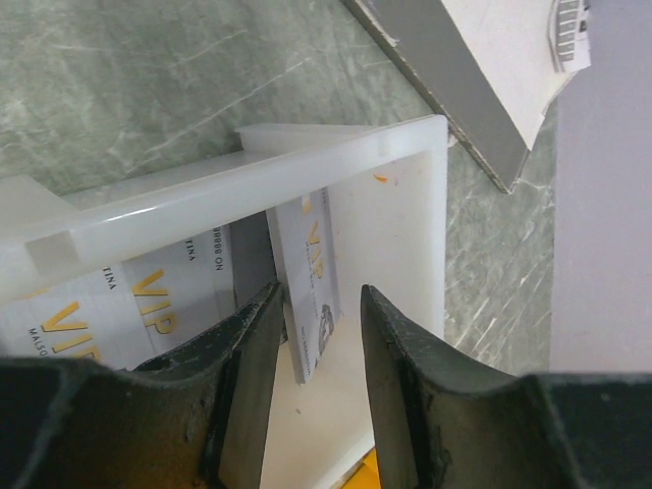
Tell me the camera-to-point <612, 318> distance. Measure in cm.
Maybe 51.8 centimetres.

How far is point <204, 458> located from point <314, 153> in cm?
Best guess: 7.3 centimetres.

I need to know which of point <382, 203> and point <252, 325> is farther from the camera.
Point <382, 203>.

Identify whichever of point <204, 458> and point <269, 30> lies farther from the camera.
Point <269, 30> is deeper.

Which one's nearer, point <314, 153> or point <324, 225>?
That would be point <314, 153>.

